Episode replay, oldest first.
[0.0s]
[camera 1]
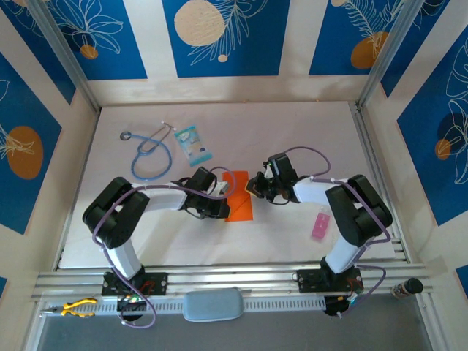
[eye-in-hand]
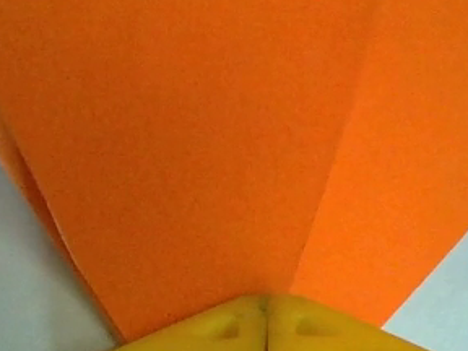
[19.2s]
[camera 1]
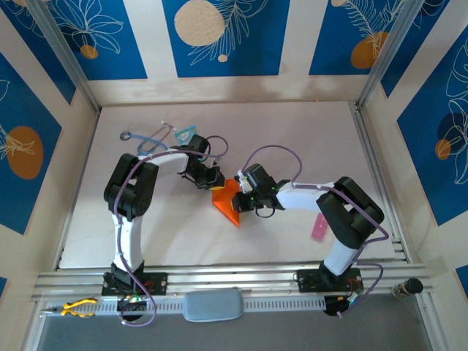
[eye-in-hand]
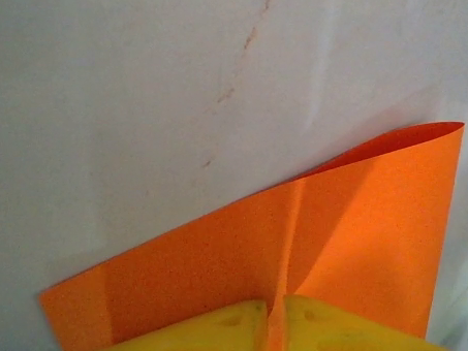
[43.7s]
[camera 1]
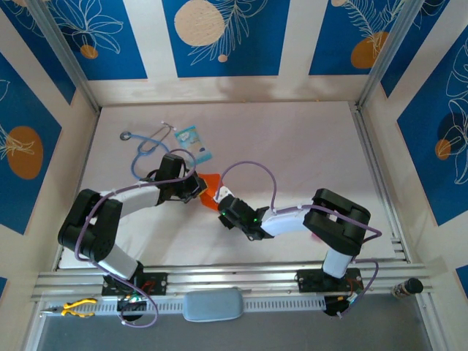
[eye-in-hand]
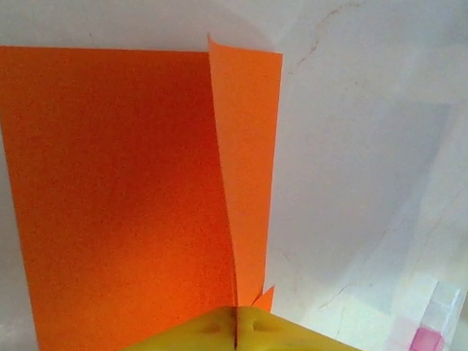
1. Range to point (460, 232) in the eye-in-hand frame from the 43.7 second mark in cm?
45.8
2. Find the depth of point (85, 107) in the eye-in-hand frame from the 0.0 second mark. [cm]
7.2
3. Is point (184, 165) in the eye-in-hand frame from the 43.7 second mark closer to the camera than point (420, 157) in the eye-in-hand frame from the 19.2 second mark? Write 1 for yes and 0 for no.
0
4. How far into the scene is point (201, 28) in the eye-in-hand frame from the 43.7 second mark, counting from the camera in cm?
12.2
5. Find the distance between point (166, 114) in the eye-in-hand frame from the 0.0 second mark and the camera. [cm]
7.8
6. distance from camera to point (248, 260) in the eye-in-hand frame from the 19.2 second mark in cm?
8.3
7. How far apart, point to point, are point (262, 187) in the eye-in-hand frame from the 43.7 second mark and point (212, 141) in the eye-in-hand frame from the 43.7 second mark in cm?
3.7
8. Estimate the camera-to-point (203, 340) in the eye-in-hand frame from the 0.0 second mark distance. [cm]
8.1
